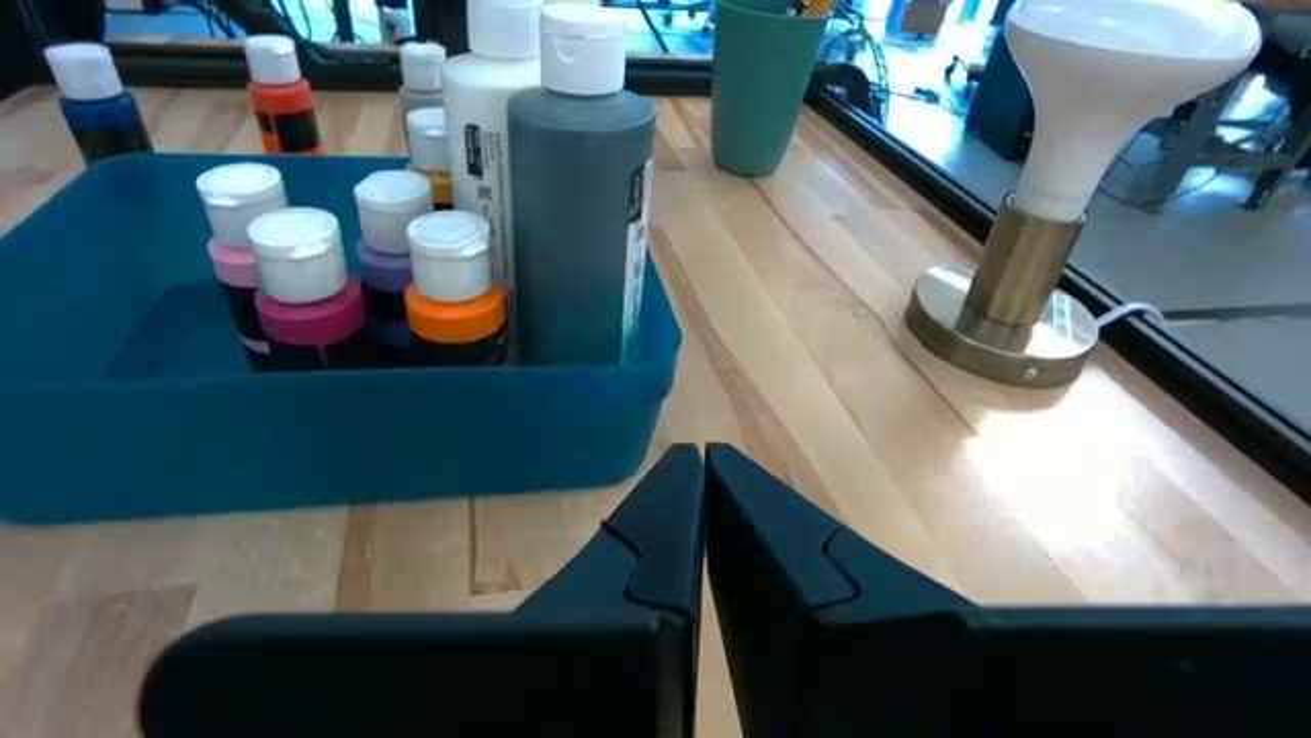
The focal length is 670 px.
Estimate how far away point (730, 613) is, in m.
0.088
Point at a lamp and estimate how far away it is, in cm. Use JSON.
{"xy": [1117, 58], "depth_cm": 25.6}
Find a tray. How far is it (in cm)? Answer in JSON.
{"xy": [148, 431], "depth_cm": 20.8}
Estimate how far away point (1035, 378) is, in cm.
34.5
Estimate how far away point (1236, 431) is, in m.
0.324
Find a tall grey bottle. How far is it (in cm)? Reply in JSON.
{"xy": [580, 121], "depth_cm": 20.3}
